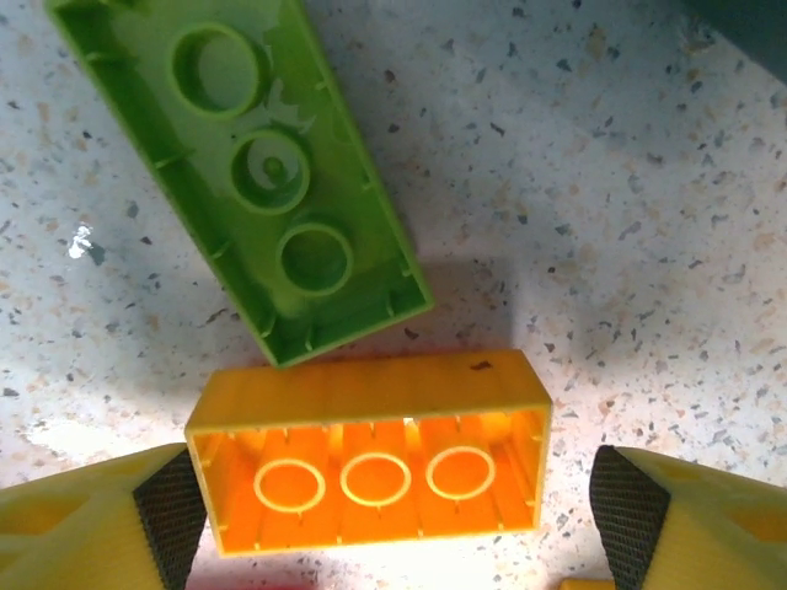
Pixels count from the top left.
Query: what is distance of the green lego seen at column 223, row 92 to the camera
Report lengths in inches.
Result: Close to 2.9 inches.
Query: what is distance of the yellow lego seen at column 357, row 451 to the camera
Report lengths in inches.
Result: Close to 3.4 inches.
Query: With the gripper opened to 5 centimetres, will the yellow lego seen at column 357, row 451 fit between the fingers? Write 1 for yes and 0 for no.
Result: 1
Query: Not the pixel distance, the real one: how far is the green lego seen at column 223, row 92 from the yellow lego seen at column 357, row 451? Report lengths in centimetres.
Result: roughly 6.5 centimetres
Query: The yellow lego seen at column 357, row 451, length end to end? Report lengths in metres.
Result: Best guess, 0.062 metres.
